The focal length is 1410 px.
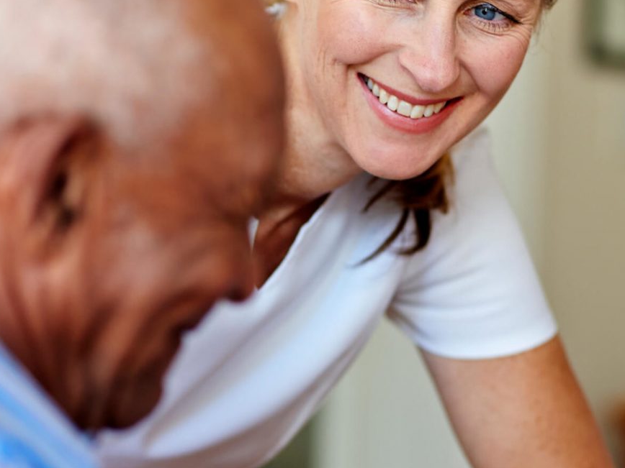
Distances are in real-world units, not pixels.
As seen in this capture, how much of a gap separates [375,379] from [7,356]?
102 inches

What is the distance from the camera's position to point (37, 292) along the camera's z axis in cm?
60

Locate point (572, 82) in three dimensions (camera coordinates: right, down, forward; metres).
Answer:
(0.61, -0.36, 3.33)

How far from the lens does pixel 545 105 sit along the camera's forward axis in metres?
3.18

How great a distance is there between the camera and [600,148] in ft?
11.3

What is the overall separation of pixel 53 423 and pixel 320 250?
2.75ft

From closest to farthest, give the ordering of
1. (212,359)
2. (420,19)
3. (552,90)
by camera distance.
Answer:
(420,19) → (212,359) → (552,90)

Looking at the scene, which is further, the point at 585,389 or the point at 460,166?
the point at 585,389

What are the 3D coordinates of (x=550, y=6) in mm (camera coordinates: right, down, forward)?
(229, -220, 1351)

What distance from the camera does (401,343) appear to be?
10.2 ft

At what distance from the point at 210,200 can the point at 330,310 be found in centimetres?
86

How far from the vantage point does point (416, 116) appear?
1.23 m

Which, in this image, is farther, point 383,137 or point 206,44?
point 383,137

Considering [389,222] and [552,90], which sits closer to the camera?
[389,222]

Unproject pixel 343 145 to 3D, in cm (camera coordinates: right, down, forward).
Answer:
(3, -8, 128)

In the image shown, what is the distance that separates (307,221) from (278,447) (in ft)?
1.02

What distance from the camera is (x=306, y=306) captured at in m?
1.45

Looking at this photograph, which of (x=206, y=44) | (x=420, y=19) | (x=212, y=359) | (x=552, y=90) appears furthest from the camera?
(x=552, y=90)

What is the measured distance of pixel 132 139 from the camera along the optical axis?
58 cm

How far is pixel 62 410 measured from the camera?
626 millimetres

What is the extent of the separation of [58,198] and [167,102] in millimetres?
62

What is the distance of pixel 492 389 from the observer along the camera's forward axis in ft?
4.99

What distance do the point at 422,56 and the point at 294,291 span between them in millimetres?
344
